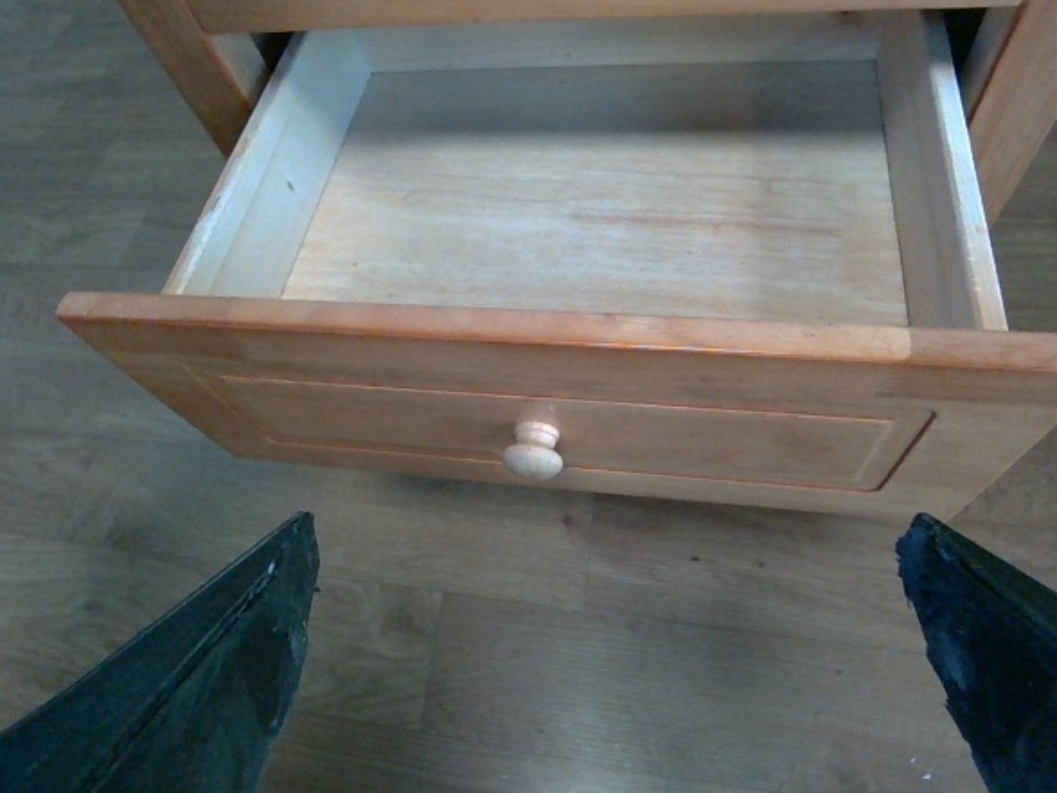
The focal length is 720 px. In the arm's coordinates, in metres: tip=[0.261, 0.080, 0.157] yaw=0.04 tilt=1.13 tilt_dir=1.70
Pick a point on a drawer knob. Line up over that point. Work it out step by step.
Drawer knob: pixel (532, 459)
Where the gripper would land: (657, 788)
Offset right in the picture ≈ -0.036 m
Offset up in the picture ≈ 0.092 m
Picture right, in the arm's axes = (cos(yaw), sin(yaw)) = (cos(0.04), sin(0.04)) = (0.999, 0.040)
Picture up, in the arm's axes = (-sin(yaw), cos(yaw)) = (-0.040, 0.999)
Move = offset right × picture right + offset up × picture up = -0.036 × (0.999, 0.040) + 0.092 × (-0.040, 0.999) = (-0.040, 0.090) m
Target = tip + move = (0.261, 0.080) + (-0.040, 0.090) = (0.221, 0.170) m
Distance to move = √((-0.040)² + 0.090²) = 0.098 m
Lined up before moving (within 0.02 m)? 0.098 ≥ 0.02, so no
